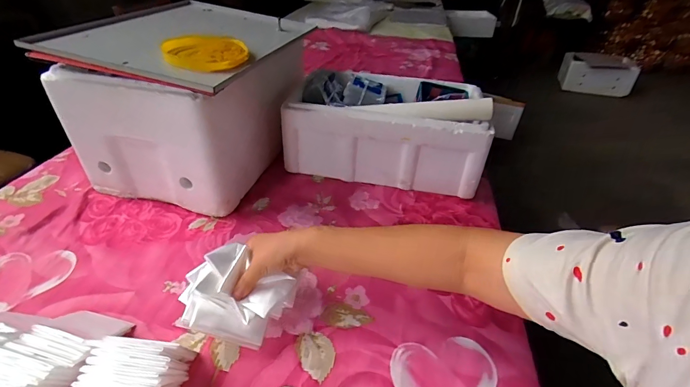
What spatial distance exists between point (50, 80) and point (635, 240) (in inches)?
29.13

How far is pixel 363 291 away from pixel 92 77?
19.77 inches

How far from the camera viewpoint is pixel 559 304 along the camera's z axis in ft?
0.927

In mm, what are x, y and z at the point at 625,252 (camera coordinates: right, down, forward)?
(198, 42, 256)

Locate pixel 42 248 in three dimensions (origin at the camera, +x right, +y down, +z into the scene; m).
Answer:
(-0.471, 0.086, 0.562)

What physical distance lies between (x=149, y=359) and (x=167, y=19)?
0.661 meters

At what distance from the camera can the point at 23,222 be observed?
0.600 metres

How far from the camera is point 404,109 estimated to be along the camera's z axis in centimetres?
65.9

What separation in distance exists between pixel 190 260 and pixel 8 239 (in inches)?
11.45

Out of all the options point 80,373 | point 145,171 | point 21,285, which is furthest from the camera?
point 145,171

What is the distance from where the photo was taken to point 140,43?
29.67 inches

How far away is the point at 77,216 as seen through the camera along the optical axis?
623 mm

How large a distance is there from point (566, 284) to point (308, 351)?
12.17 inches

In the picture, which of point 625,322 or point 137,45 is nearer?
point 625,322

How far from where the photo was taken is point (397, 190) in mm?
730

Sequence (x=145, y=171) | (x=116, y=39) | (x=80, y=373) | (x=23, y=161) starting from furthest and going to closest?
(x=23, y=161), (x=116, y=39), (x=145, y=171), (x=80, y=373)

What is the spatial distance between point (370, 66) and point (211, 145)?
972mm

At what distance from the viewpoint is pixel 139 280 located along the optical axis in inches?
20.86

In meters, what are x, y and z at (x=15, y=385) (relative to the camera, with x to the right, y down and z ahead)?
(-0.324, 0.189, 0.356)

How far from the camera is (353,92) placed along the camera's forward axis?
0.753 m

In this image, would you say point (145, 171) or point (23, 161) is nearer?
point (145, 171)

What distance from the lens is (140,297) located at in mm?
506

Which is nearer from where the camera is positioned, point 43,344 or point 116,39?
point 43,344
